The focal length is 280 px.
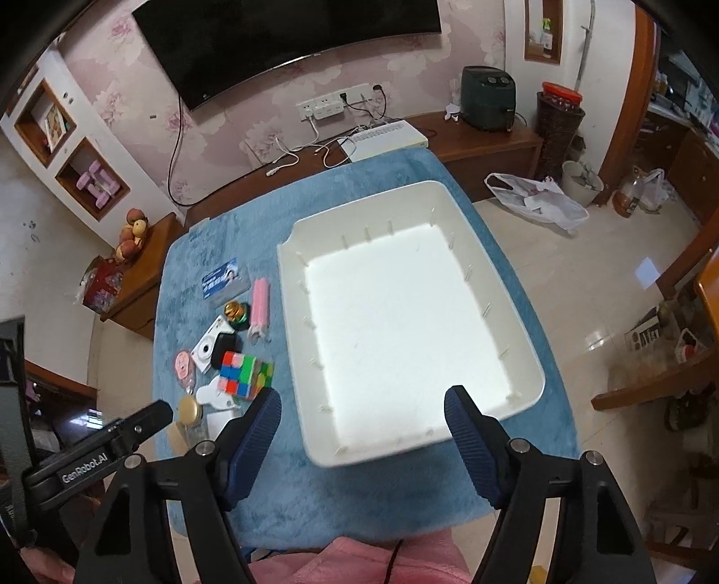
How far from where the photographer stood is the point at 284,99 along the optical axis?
85.6 centimetres

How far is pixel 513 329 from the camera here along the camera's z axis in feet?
0.87

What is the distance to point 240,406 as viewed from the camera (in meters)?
0.36

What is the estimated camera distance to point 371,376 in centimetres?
34.5

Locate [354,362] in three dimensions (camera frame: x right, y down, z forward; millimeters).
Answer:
(-13, 58, 356)

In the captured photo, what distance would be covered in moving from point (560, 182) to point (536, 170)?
250 mm

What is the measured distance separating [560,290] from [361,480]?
3.732 feet

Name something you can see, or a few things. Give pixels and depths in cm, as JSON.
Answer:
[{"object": "white plastic bin", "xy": [494, 288], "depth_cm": 28.6}]

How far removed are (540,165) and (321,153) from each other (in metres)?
1.08

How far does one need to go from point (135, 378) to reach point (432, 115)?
7.290 feet

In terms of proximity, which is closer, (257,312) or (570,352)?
(257,312)

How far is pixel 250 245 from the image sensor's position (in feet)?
1.60

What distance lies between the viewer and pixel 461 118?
1.02 metres

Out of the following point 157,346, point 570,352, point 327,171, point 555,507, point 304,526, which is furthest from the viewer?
point 570,352

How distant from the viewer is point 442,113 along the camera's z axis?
41.90 inches

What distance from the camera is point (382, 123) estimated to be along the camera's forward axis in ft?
3.49

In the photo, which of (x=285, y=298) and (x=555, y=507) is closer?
(x=285, y=298)

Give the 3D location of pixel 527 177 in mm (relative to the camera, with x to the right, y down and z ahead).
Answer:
(834, -719, 1106)
